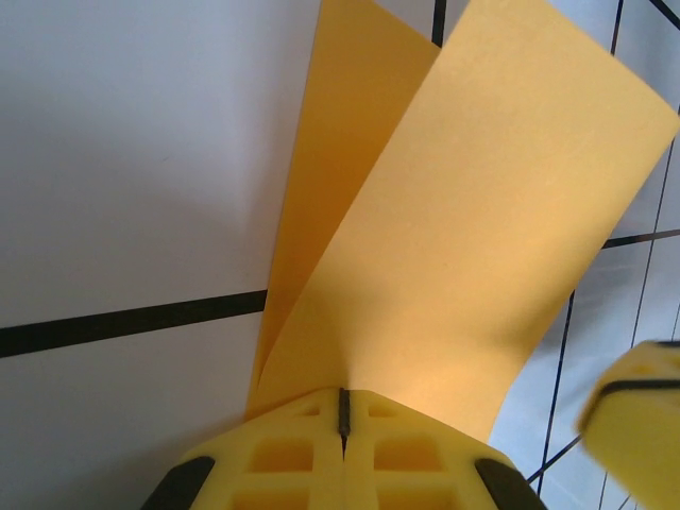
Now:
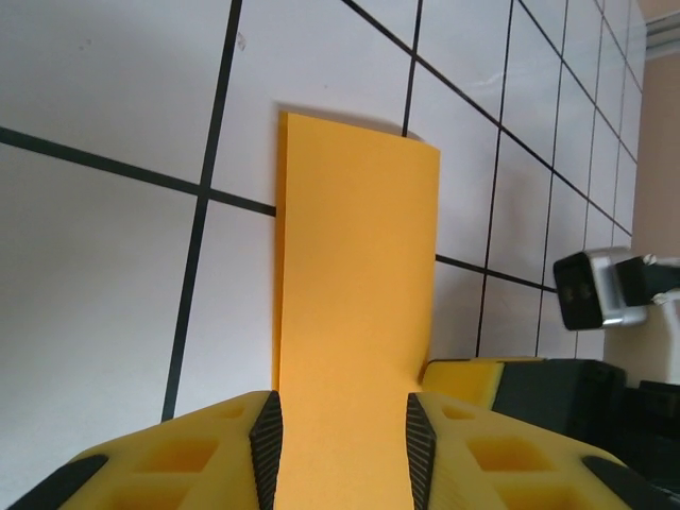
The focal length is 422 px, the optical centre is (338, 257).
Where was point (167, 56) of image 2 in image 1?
out of view
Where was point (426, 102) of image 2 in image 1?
out of view
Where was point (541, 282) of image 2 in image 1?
[653, 229]
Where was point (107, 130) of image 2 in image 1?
out of view
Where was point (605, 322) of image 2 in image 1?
out of view
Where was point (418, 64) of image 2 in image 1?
out of view
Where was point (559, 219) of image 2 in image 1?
out of view
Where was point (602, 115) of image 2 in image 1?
out of view
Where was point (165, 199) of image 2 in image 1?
out of view
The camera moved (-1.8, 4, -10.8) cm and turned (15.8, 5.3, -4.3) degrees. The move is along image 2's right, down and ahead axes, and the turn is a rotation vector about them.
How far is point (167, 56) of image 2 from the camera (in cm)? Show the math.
In image 1: out of view, so can't triangulate
Estimated depth ~ 13.1 cm
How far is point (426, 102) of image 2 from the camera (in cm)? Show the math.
In image 1: out of view, so can't triangulate
Estimated depth ~ 22.6 cm
